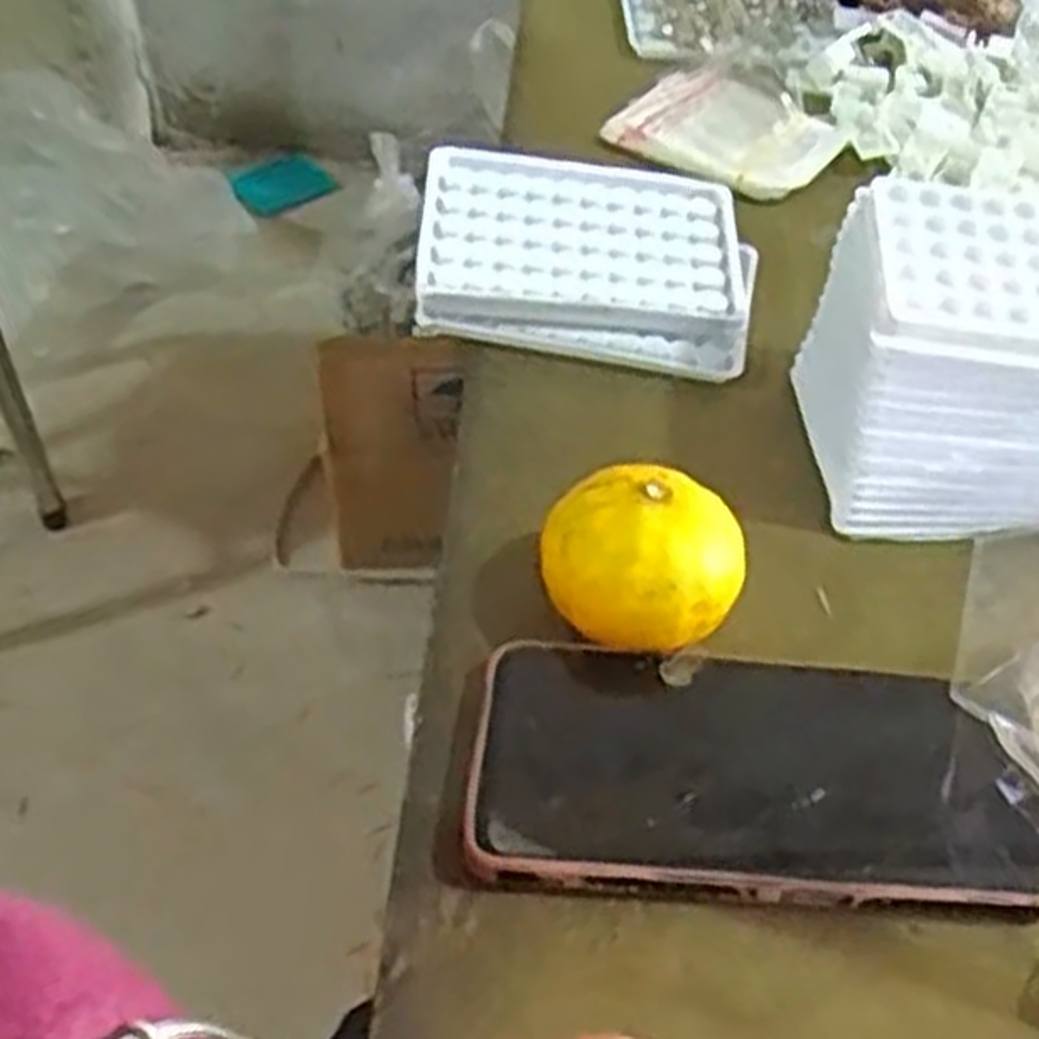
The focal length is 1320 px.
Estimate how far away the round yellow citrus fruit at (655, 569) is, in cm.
41.3
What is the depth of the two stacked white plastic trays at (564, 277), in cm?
53.5
